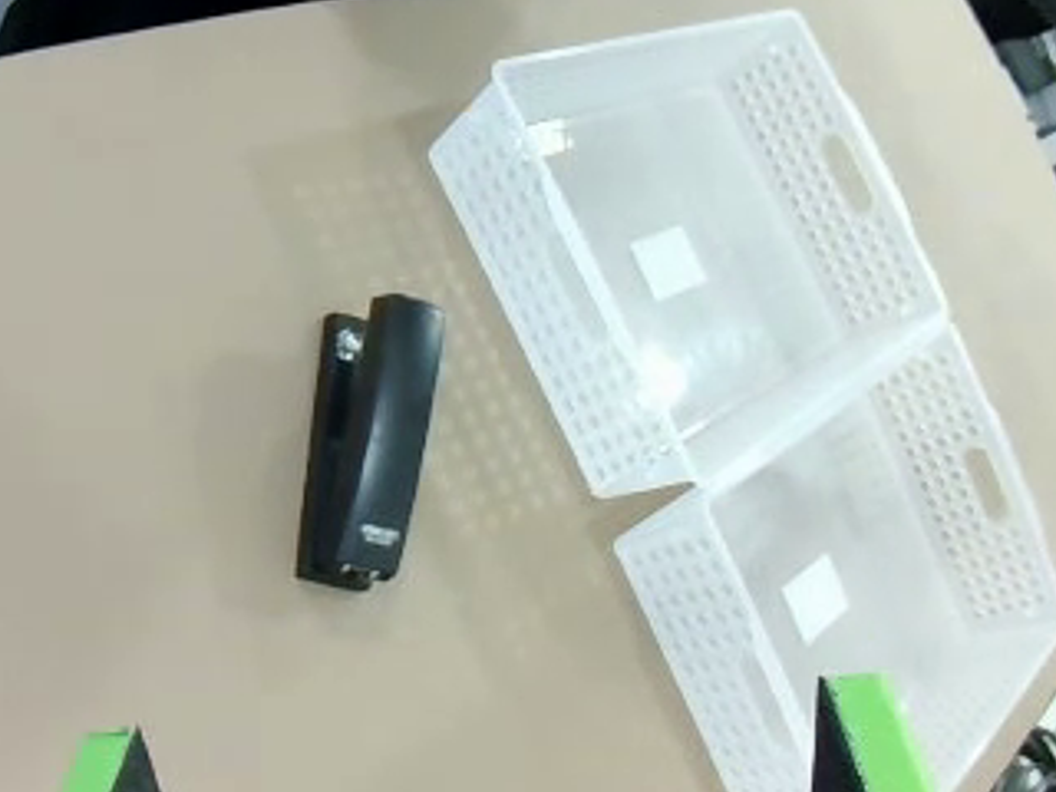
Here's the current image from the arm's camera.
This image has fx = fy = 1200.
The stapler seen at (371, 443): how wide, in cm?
I'd put it at 4.7 centimeters.
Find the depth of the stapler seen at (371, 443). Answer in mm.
The camera is 461 millimeters from the stapler seen at (371, 443).
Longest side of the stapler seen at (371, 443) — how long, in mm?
close to 117 millimeters
